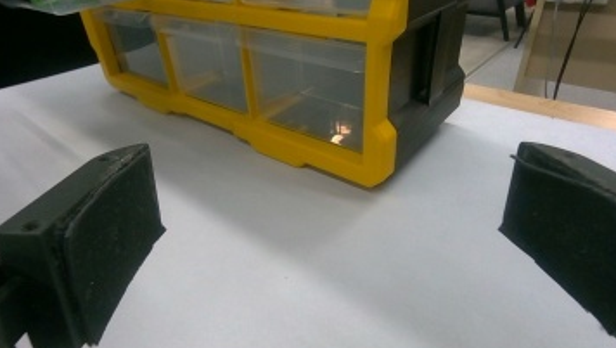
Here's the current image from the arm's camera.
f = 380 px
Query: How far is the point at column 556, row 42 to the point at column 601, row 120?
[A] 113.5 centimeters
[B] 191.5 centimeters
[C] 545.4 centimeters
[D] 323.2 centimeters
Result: A
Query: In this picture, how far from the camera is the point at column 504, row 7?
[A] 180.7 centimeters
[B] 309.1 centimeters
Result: B
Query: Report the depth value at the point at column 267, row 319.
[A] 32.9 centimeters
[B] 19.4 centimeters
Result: B
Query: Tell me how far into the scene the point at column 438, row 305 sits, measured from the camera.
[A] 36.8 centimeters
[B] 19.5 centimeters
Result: B
